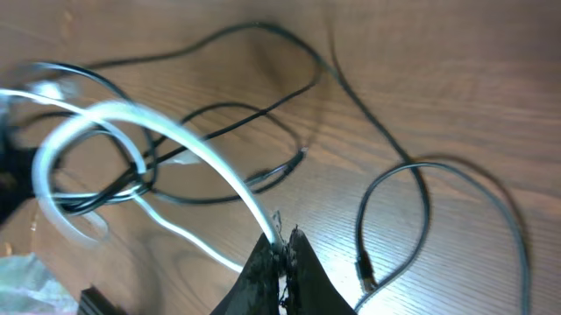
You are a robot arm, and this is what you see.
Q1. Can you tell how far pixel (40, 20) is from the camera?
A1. 722 millimeters

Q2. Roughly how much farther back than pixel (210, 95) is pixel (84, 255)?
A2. 186 millimeters

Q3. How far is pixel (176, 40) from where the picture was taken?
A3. 498 millimeters

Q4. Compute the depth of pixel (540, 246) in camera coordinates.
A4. 229 millimeters

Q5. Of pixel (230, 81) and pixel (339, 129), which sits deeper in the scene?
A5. pixel (230, 81)

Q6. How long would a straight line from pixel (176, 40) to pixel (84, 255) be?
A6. 514 millimeters

